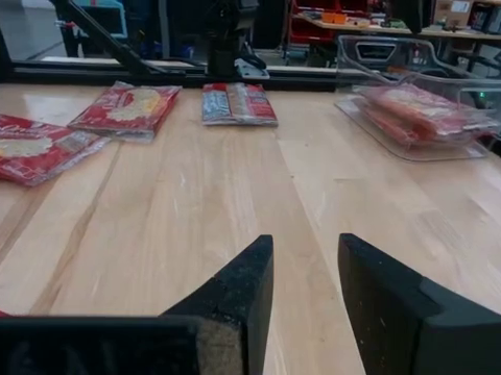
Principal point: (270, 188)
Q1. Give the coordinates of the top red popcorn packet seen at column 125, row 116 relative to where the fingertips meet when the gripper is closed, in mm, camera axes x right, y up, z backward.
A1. (-197, 112, -320)

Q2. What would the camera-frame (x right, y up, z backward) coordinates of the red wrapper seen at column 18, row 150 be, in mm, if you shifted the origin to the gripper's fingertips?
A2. (-263, 57, -224)

